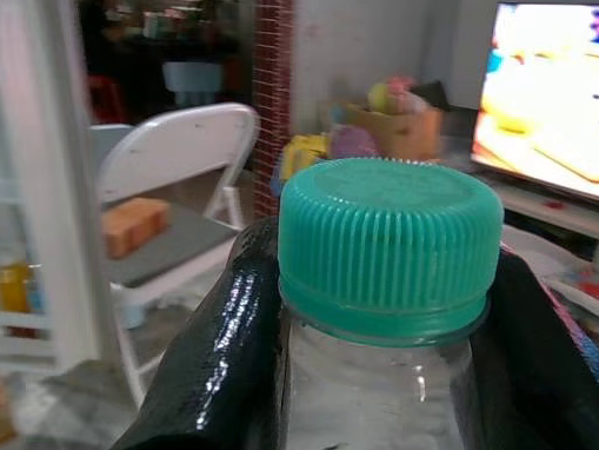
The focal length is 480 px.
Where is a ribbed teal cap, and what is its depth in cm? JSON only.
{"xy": [388, 250], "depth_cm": 6.0}
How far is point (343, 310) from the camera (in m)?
0.06
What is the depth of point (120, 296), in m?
0.95
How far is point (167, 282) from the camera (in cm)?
102.0
